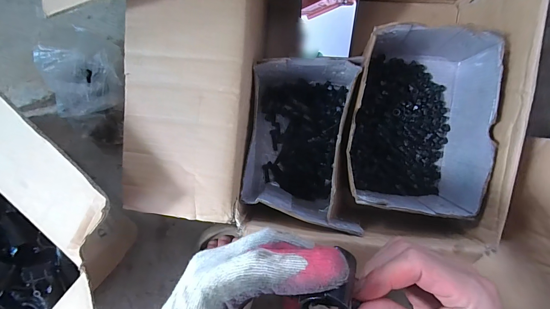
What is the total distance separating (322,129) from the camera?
433mm

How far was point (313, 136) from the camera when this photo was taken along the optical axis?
1.437 ft

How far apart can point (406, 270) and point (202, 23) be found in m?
0.296

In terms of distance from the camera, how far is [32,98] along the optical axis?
19.34 inches

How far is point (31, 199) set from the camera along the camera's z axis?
0.334 metres

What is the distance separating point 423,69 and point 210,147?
314 mm

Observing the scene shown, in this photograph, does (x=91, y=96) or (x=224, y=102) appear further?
(x=91, y=96)

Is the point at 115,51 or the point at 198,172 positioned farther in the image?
the point at 115,51

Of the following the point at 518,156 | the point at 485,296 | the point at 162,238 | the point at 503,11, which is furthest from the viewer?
the point at 162,238

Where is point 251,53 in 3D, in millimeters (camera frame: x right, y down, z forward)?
(-27, -116, 343)

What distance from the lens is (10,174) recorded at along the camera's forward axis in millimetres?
326

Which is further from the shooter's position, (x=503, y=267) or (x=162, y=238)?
(x=162, y=238)

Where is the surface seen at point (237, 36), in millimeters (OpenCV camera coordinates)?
(-39, -123, 313)

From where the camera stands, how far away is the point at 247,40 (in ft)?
1.056

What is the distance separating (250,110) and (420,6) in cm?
29.4

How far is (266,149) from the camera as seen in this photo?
445mm

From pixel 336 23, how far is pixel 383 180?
0.219m

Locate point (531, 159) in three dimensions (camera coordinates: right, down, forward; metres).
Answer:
(0.309, 0.006, 0.360)

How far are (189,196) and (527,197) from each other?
0.402m

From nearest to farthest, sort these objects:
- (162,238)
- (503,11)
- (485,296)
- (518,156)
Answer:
(485,296), (518,156), (503,11), (162,238)

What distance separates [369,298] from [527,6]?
342 mm

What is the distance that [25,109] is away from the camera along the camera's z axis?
474 mm

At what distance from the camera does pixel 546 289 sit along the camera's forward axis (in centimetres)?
33.9
